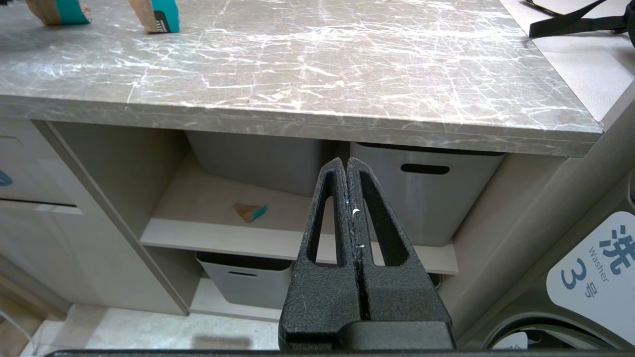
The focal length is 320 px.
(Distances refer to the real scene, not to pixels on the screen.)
how far is it the point at column 90, row 304 to the point at column 481, row 227 122.1 cm
what is distance of the point at column 575, row 122 to the camera 34.8 cm
Which is more close to camera, the point at column 90, row 304 or the point at column 521, row 232? the point at column 521, row 232
Looking at this photo, what's the depth of the point at column 417, row 108? 36.3 cm
